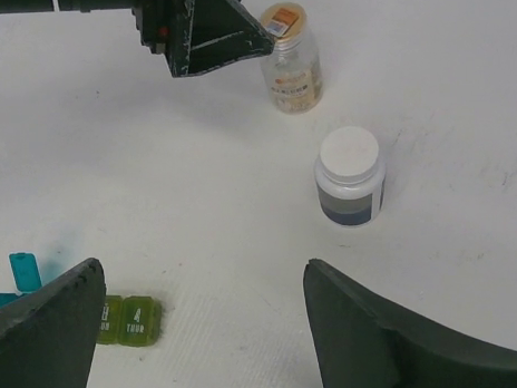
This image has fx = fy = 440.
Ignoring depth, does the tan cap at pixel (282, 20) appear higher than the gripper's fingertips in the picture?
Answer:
Yes.
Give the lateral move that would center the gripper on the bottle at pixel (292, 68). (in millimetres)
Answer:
70 millimetres right.
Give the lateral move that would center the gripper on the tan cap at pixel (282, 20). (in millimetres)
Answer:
59 millimetres right.
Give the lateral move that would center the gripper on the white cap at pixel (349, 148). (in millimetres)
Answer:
96 millimetres right.
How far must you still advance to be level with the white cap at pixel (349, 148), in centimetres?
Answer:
14.0 centimetres.
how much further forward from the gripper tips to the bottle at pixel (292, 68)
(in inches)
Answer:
9.5 inches.
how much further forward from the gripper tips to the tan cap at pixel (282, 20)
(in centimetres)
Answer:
25.3 centimetres.
